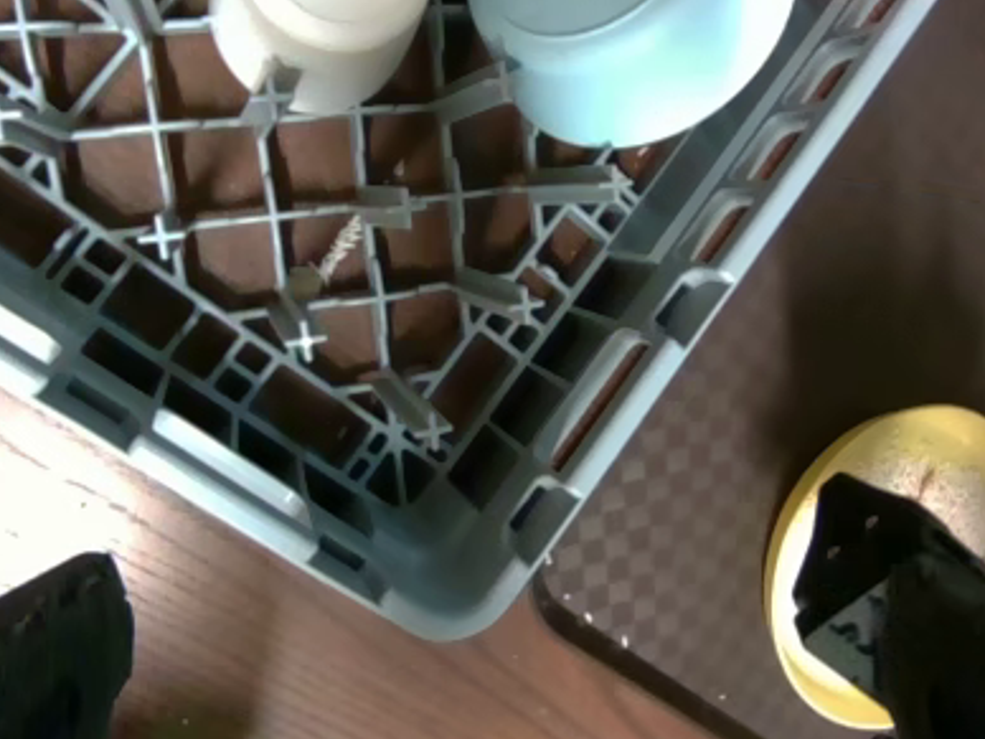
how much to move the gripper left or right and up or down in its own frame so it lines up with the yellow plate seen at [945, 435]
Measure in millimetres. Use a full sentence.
The alignment correction needed for the yellow plate seen at [945, 435] in the tool frame is 248 millimetres to the right and 189 millimetres down.

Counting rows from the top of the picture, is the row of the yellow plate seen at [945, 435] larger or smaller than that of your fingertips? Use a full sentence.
The row number is smaller for the yellow plate seen at [945, 435].

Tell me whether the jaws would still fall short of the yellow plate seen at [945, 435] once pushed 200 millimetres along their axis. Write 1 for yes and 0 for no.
1

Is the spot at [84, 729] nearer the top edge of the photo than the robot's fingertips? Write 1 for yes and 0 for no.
0.

